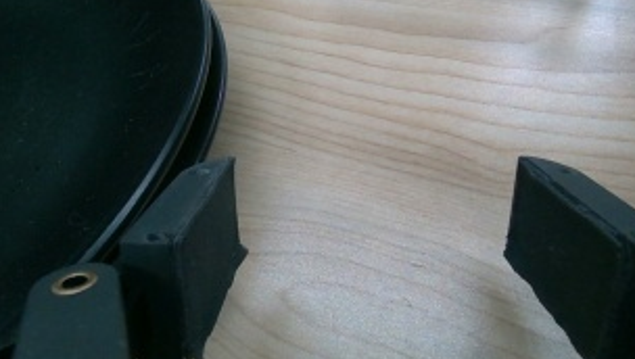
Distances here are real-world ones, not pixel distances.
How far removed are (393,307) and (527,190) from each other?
1.81 inches

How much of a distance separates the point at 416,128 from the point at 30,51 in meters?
0.143

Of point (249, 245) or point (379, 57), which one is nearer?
point (249, 245)

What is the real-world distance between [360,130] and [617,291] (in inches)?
3.76

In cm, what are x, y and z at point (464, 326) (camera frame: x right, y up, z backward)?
(3.6, -3.5, -10.9)

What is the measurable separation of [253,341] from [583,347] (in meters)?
0.073

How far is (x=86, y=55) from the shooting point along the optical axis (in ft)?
0.527

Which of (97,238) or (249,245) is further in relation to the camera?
(249,245)

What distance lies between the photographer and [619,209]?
70 mm

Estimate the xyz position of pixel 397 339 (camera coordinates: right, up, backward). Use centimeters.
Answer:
(1.9, -3.8, -11.0)

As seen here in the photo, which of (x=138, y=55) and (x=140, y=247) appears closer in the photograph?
(x=140, y=247)

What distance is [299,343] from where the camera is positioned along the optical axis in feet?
0.369

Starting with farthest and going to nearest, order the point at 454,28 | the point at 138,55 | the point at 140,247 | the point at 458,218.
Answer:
the point at 454,28 → the point at 138,55 → the point at 458,218 → the point at 140,247

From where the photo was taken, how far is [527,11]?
174 millimetres

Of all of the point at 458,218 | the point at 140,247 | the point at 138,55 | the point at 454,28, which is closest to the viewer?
the point at 140,247

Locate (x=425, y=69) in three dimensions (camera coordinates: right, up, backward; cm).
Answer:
(3.9, 4.0, -16.2)

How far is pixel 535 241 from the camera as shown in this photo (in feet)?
0.279

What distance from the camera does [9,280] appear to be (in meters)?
0.094

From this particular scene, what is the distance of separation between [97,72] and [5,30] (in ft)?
0.185

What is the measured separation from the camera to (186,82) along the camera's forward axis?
120mm

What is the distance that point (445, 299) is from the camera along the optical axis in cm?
11.4

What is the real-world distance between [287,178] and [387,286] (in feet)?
0.152

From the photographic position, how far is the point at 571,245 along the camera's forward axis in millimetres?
74
